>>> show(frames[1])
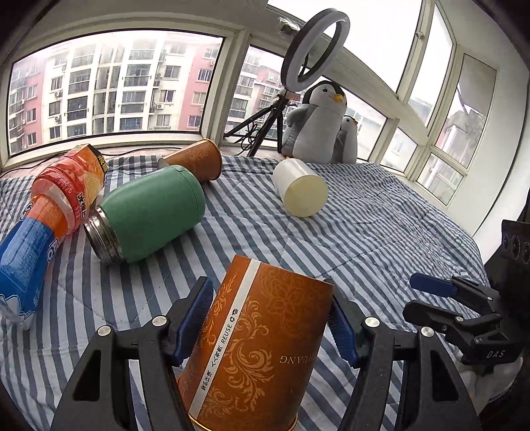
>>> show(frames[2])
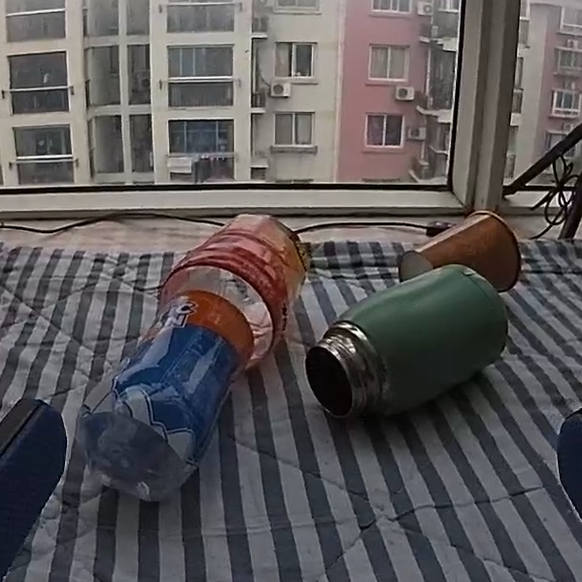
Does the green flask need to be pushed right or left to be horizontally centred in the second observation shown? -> left
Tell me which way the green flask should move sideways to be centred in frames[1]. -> right
